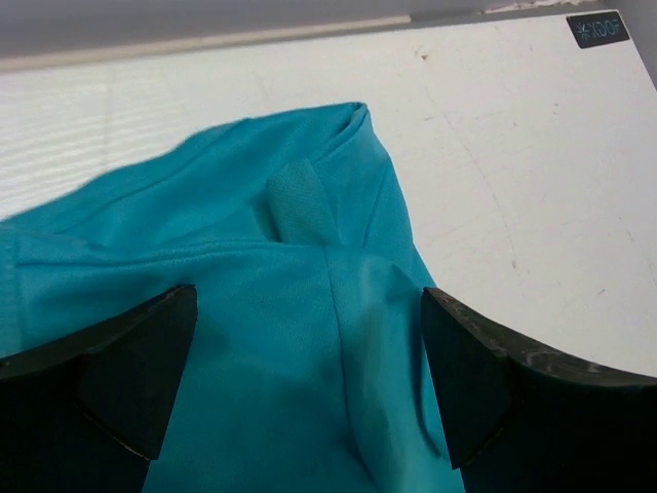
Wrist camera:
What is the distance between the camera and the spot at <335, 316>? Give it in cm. 17.4 centimetres
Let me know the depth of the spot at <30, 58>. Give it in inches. 6.4 inches
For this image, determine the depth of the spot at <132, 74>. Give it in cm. 18.0 centimetres
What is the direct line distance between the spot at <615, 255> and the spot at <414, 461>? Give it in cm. 25.8 centimetres
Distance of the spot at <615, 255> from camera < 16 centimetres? No
